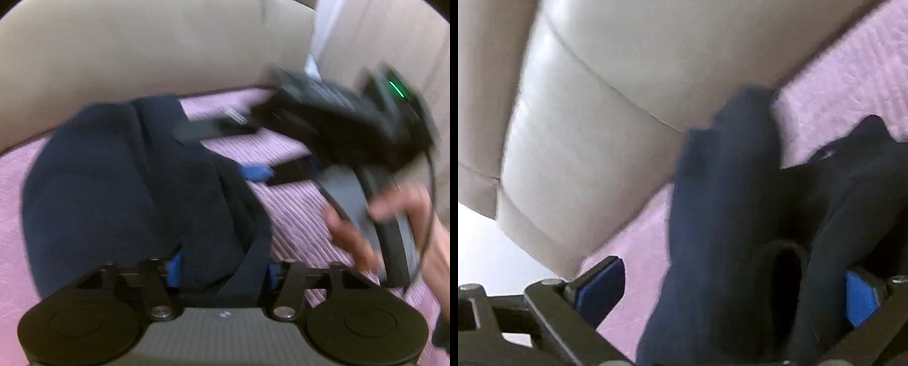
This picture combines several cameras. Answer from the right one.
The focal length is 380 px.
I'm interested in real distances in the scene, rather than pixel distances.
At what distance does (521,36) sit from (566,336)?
61.2 centimetres

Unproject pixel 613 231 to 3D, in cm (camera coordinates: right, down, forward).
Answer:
(-16.6, 11.6, 88.3)

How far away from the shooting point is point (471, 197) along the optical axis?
1001mm

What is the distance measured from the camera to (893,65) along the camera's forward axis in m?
0.31

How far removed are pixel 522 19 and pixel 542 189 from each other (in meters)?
0.42

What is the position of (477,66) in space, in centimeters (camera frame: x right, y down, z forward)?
(-40.0, -21.2, 61.1)

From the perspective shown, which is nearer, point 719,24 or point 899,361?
point 899,361

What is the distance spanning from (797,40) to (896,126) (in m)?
0.21

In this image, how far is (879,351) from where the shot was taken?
5.6 centimetres

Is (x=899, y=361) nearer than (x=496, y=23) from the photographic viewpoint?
Yes

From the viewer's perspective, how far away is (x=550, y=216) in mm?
908

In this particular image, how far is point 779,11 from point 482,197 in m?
0.95

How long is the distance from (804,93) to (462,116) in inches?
28.21

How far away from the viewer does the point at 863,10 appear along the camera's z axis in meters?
0.37

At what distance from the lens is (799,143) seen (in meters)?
0.43

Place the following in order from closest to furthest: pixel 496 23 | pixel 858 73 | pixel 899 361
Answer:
pixel 899 361
pixel 858 73
pixel 496 23

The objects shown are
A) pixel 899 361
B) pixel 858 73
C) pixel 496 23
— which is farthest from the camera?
pixel 496 23

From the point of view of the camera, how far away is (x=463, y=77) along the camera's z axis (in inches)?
25.06

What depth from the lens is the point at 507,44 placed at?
56.9cm

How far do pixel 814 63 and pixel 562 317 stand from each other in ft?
1.57

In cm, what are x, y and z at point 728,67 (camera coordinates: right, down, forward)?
(6.3, -16.4, 50.9)

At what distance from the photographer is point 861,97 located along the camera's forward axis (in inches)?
13.53
